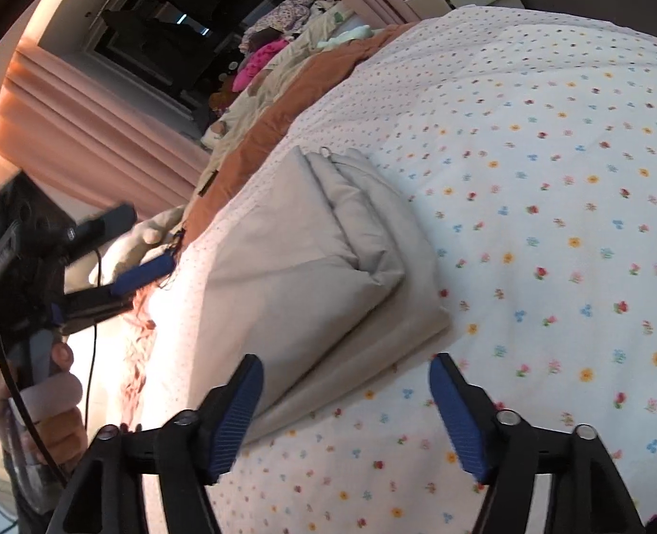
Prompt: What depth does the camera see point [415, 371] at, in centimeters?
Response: Approximately 16.3cm.

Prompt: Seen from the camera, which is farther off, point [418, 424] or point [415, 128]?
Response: Point [415, 128].

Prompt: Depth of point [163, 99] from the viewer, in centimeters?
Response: Approximately 193.6cm.

